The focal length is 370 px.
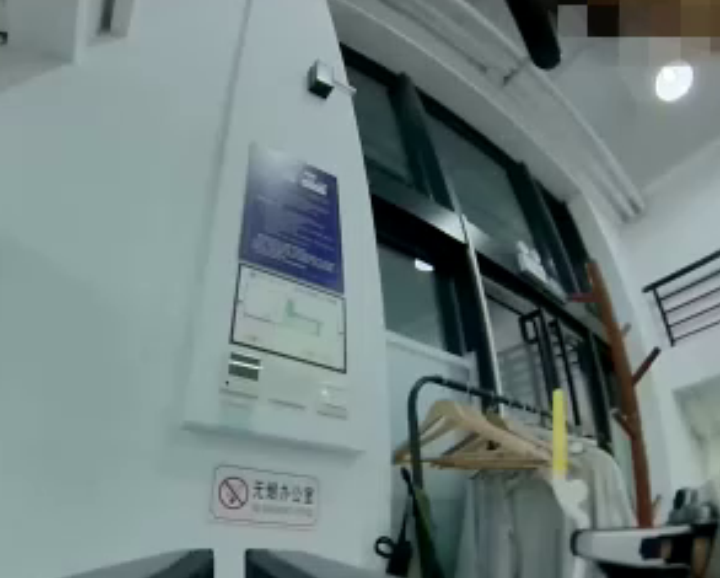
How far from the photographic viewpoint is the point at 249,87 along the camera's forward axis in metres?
1.267

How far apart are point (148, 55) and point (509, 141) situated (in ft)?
12.491

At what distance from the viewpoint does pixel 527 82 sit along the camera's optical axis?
3.949 meters

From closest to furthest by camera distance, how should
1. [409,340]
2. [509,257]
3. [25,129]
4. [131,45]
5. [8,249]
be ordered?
[8,249] < [25,129] < [131,45] < [409,340] < [509,257]

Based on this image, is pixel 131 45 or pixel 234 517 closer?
pixel 234 517

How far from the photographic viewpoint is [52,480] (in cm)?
41.2

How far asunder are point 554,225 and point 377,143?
7.192 ft

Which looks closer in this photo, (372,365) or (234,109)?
(372,365)

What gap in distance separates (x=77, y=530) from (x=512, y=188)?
4656mm

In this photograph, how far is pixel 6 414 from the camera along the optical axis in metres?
0.405

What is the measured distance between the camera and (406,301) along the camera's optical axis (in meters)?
2.002

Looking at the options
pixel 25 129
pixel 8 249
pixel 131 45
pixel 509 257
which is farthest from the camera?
pixel 509 257

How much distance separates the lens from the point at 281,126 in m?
1.238

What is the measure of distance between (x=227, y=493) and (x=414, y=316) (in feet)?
4.905

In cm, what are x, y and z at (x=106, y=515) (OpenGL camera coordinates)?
(-40.9, -38.4, -44.6)

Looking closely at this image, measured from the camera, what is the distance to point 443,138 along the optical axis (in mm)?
3592

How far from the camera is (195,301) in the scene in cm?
76.6

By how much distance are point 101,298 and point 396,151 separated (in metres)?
2.515

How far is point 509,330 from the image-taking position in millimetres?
2442

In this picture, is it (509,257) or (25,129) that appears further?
(509,257)

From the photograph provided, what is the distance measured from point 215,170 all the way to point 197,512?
89.5cm

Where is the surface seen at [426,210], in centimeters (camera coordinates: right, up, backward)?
(35.8, 41.9, -209.4)

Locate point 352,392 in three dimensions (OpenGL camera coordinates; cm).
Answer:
(-1.1, -24.2, -87.0)
